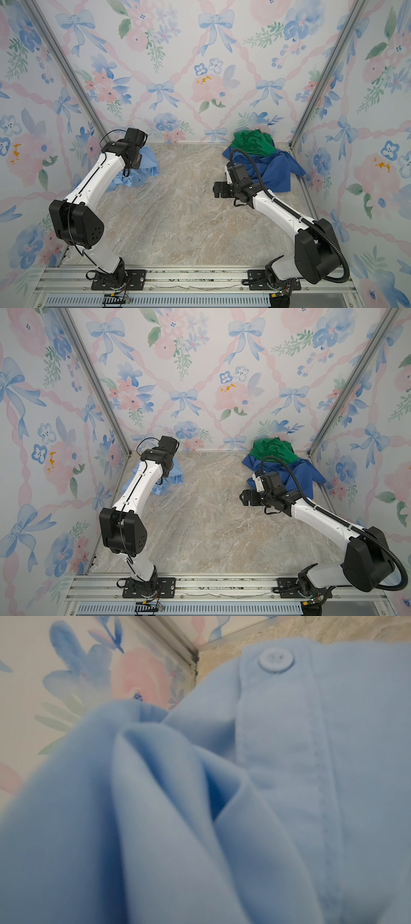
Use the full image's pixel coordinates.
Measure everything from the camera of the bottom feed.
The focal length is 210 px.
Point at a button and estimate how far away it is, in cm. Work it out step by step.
Pixel: (275, 660)
Edge pixels: (258, 660), (293, 660)
Size in pixels = 293 - 258 = 35 px
Actual size ≈ 1.4 cm
Distance = focal length · actual size / size in pixels = 210 · 1.4 / 35 = 8.4 cm
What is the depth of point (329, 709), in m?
0.07
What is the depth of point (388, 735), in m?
0.07
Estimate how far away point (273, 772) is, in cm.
7.0
